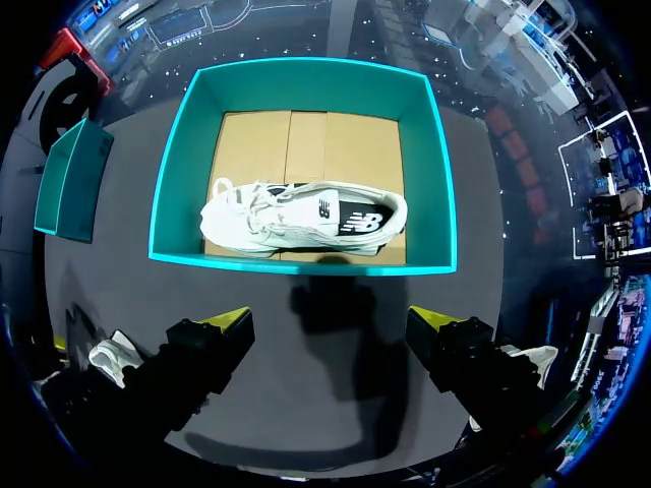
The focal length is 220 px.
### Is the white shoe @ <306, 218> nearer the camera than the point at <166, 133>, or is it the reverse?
The white shoe @ <306, 218>

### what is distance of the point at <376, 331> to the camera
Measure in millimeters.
342 mm

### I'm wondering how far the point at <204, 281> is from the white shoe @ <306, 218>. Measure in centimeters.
23.3 cm

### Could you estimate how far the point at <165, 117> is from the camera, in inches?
13.8 in

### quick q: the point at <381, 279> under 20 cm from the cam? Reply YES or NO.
NO

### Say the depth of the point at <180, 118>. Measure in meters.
0.216 m

